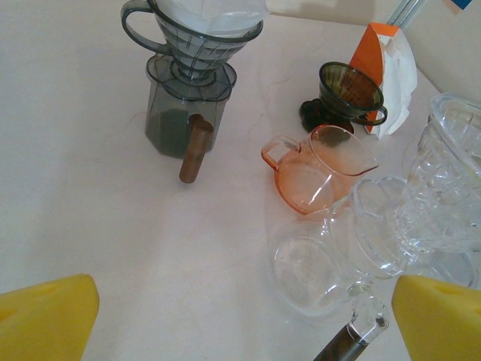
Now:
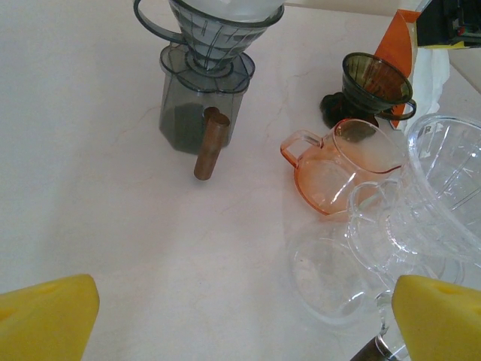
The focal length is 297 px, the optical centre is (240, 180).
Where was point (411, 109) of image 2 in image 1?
[383, 115]
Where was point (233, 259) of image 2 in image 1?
[217, 258]
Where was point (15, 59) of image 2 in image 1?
out of view
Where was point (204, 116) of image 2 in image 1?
[188, 123]
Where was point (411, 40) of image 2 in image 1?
[382, 51]
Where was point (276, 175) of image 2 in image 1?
[258, 178]
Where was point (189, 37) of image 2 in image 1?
[174, 49]
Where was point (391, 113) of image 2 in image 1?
[365, 118]
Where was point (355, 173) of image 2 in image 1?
[331, 175]
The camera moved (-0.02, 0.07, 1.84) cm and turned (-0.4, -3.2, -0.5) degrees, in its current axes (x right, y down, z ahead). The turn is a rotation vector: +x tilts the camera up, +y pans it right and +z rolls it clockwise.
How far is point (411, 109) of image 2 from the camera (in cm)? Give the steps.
Same point in image 1: (383, 115)
Lens distortion: small
Corrected for the turn = (383, 115) rotated by (0.4, 3.2, 0.5) degrees = (405, 112)
Parallax in x = 405 − 411 = -6 px, too small to triangulate
Depth ≈ 41.5 cm
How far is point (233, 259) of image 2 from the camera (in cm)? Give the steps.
Same point in image 1: (217, 258)
Lens distortion: small
Corrected for the turn = (217, 258) rotated by (0.4, 3.2, 0.5) degrees = (233, 255)
Parallax in y = 255 − 259 = -4 px, too small to triangulate
Depth ≈ 29.5 cm
